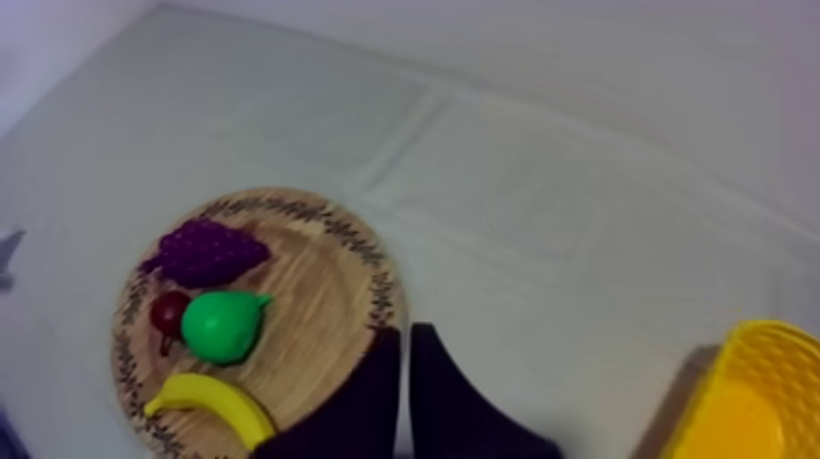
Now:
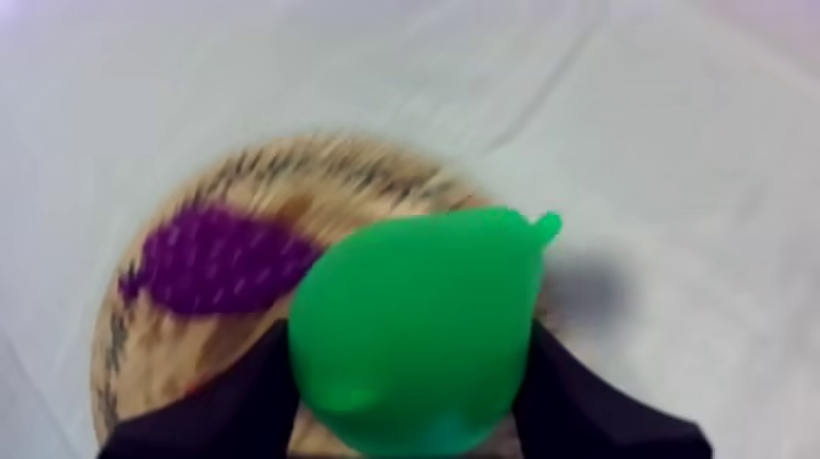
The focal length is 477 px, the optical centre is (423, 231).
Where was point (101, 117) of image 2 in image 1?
[119, 162]
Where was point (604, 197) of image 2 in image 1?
[445, 198]
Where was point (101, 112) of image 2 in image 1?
[119, 159]
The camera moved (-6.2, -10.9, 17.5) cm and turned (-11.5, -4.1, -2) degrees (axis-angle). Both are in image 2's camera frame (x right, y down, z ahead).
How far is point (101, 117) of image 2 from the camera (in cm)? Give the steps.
Match in image 1: (119, 162)
Lens distortion: too large to triangulate
Depth ≈ 37.0 cm
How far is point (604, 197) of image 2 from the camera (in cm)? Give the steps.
Match in image 1: (445, 198)
Lens distortion: too large to triangulate
Depth ≈ 30.8 cm
